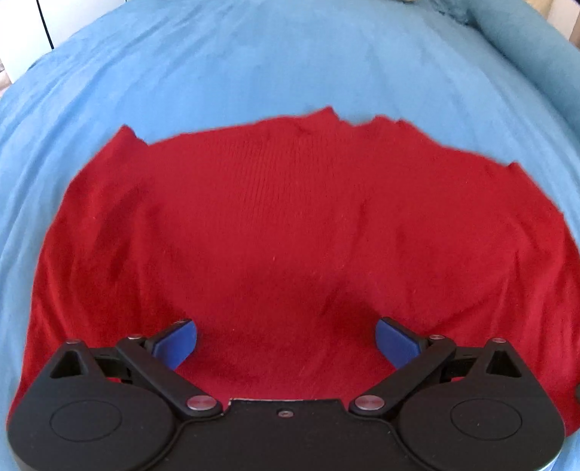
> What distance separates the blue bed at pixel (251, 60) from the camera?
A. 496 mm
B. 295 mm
B.
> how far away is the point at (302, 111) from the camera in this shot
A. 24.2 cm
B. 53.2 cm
A.
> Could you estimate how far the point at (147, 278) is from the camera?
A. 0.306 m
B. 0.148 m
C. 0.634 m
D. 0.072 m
B.
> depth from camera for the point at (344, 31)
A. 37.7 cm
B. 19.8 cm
A.
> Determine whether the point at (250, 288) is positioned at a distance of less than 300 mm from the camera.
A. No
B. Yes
B.
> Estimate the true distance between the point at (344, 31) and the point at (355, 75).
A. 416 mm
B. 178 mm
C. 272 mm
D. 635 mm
B.
